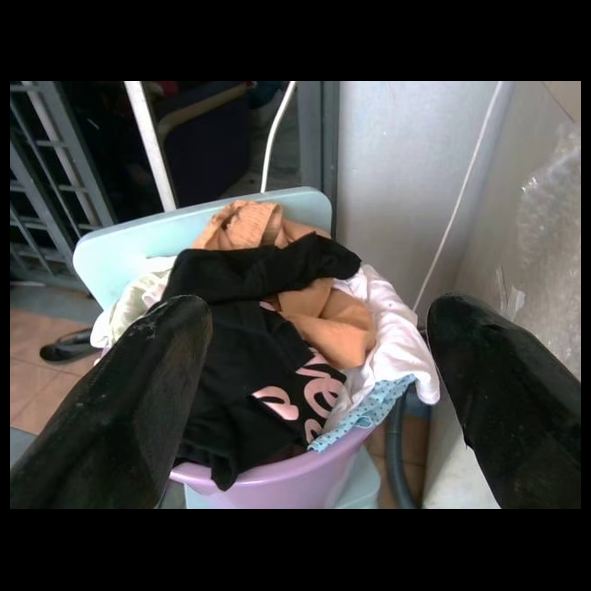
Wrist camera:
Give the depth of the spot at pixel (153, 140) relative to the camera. 78.6 cm
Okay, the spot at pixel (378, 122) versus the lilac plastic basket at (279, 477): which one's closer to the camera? the lilac plastic basket at (279, 477)
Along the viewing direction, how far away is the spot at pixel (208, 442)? 28.6 cm
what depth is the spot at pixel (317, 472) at 32.0 cm
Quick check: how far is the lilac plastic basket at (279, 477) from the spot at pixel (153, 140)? 75.1 cm
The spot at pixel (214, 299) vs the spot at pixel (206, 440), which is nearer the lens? the spot at pixel (206, 440)
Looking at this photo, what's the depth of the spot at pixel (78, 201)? 116.7 cm
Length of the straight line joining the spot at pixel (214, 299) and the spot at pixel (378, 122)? 62.1 cm
